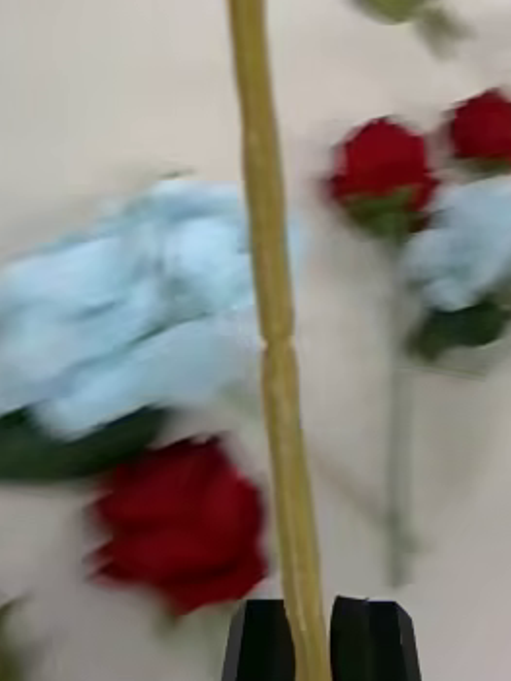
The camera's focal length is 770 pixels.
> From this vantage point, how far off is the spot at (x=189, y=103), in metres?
roughly 0.521 metres
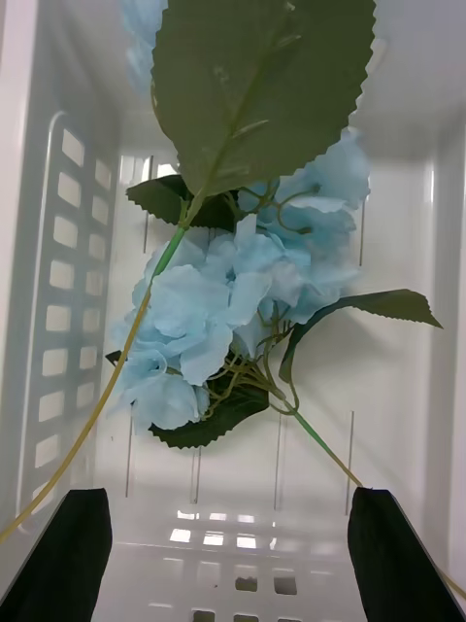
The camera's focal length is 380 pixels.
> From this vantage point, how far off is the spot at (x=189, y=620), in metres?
roughly 0.214 metres
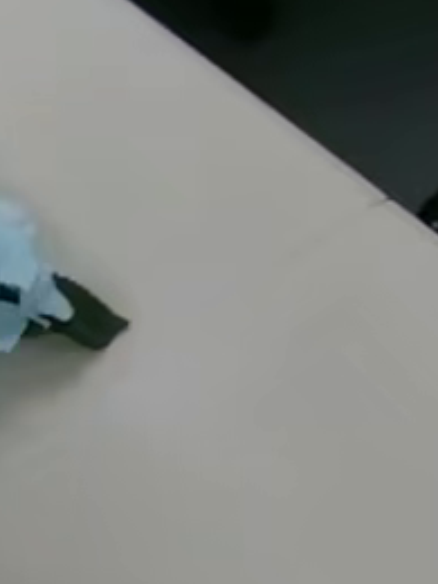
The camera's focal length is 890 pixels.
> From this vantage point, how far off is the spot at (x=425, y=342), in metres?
roughly 0.499 metres
